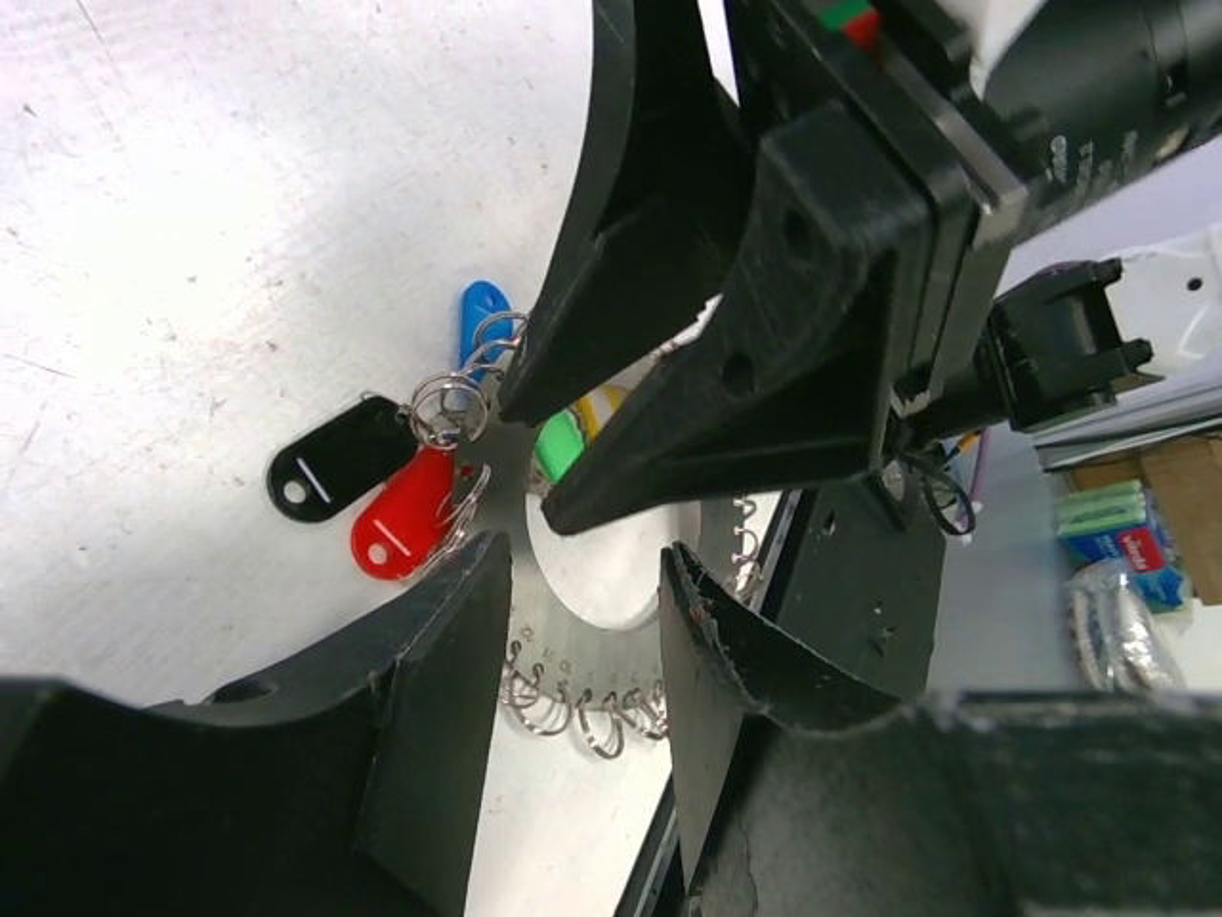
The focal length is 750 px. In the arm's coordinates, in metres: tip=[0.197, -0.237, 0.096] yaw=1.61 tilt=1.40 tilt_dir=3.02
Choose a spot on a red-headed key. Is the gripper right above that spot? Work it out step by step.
Red-headed key: pixel (401, 526)
Where the gripper would land: (376, 623)
Gap right in the image ≈ 0.001 m
Gap up in the image ≈ 0.028 m
Image right, in the arm's axes = (cos(yaw), sin(yaw)) = (cos(1.61), sin(1.61)) = (-0.039, 0.999)
Image up, in the arm's axes = (-sin(yaw), cos(yaw)) = (-0.999, -0.039)
Move = gap right × image right + gap up × image up = 0.001 × (-0.039, 0.999) + 0.028 × (-0.999, -0.039) = (-0.028, 0.000) m
Target = tip + move = (0.197, -0.237) + (-0.028, 0.000) = (0.169, -0.237) m
Distance to move = √((-0.028)² + 0.000²) = 0.028 m
Lined up (within 0.02 m)? 0.028 ≥ 0.02, so no
